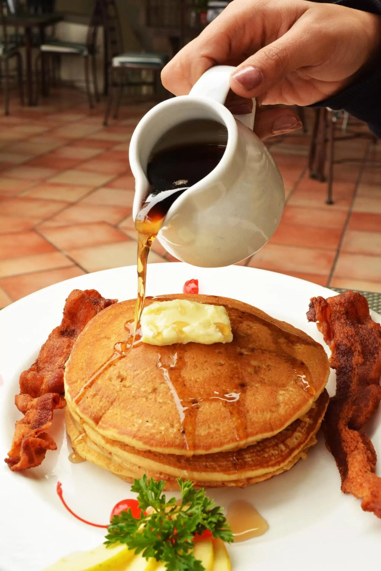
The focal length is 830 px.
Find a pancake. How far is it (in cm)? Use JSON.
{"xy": [194, 381], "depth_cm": 37.9}
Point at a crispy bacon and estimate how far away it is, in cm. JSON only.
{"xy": [49, 382], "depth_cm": 40.7}
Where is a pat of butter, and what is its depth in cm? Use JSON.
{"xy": [184, 323], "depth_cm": 39.3}
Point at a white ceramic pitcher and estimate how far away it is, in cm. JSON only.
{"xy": [221, 192], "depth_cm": 35.2}
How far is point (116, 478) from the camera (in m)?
0.374
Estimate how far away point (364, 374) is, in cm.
41.7
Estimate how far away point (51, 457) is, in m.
0.382
